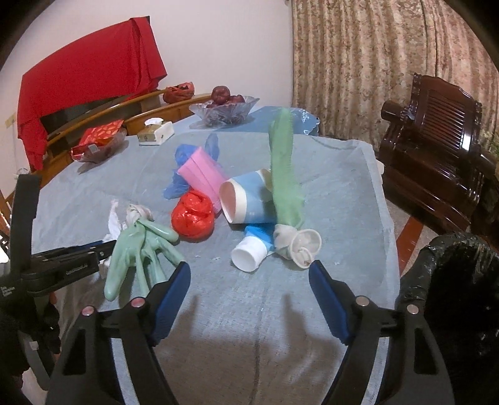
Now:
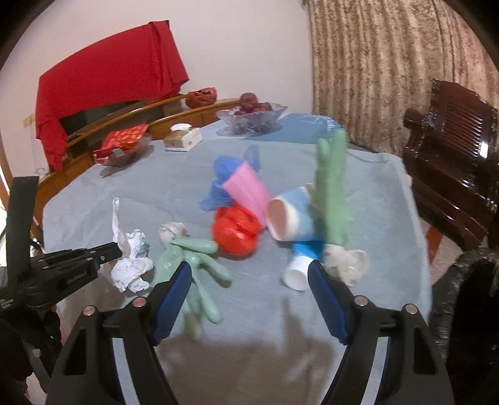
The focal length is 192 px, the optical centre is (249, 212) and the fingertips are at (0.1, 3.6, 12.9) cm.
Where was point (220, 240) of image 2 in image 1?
[175, 224]
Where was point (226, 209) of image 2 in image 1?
[184, 195]
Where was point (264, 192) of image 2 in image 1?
[218, 176]
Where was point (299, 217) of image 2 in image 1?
[248, 198]
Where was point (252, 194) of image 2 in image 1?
[205, 178]
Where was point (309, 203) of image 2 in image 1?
[263, 186]
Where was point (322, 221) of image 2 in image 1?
[272, 201]
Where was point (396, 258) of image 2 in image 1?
[359, 240]
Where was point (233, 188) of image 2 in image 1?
[188, 173]
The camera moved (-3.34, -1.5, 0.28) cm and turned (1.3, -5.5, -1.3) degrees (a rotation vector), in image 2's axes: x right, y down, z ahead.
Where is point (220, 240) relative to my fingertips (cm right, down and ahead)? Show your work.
Same point in image 1: (175, 224)
Lens distortion: too large to triangulate
Depth by eye ≈ 21.0 cm
Right of the camera = (x - centre x) × depth / focal length = (220 - 249) × 21.0 / 192 = -3.2 cm
Down from the camera = (y - centre y) × depth / focal length = (240 - 212) × 21.0 / 192 = 3.1 cm
From the fingertips = (right, down, depth) - fingertips = (-3.2, 3.1, 21.0) - (0.1, 3.6, 12.9) = (-3.3, -0.5, 8.1) cm
If I closed now, would that point be between the fingertips? no
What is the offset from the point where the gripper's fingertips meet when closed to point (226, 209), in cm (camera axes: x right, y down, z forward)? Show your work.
Same point in image 1: (184, 195)
Lens distortion: too large to triangulate
Depth by eye ≈ 24.0 cm
Right of the camera = (x - centre x) × depth / focal length = (226 - 249) × 24.0 / 192 = -2.9 cm
Down from the camera = (y - centre y) × depth / focal length = (209 - 212) × 24.0 / 192 = -0.4 cm
From the fingertips = (right, down, depth) - fingertips = (-2.9, -0.4, 24.0) - (0.1, 3.6, 12.9) = (-3.0, -4.0, 11.1) cm
If I closed now, would that point be between the fingertips? no
